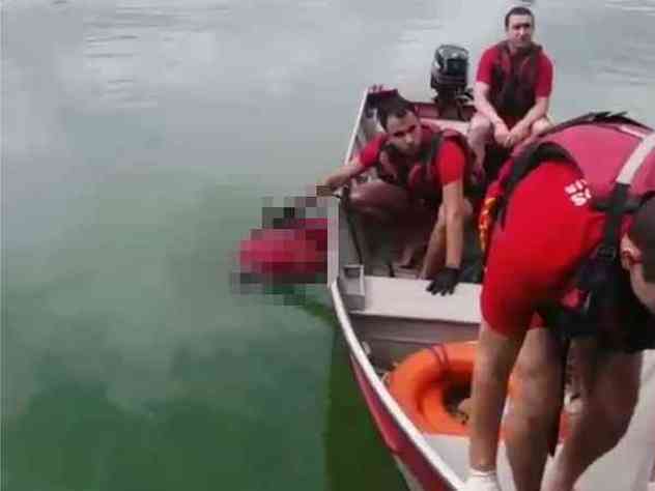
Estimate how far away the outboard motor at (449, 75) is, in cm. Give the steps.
Endpoints: (449, 44), (449, 99)
Real size ≈ 33.9 cm
Size in the image = 99 − 44 = 55 px
Focal length ≈ 1060 px
Distance from the camera = focal length × real size / size in the image = 1060 × 33.9 / 55 = 653.3 cm
